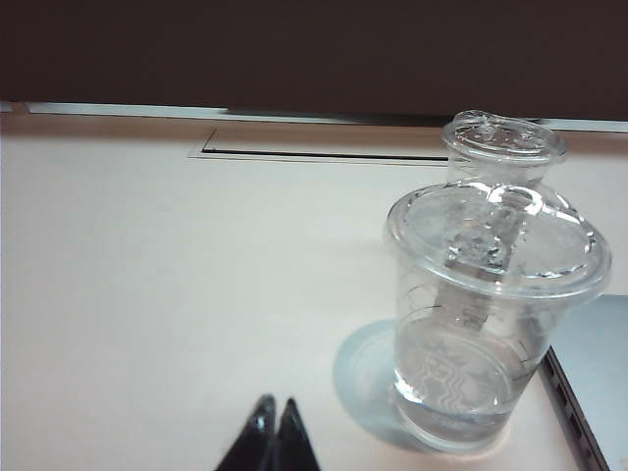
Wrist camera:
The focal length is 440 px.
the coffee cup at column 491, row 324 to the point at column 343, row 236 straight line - 258 mm
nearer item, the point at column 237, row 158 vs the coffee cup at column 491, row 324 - The coffee cup at column 491, row 324
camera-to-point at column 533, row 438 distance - 254 mm
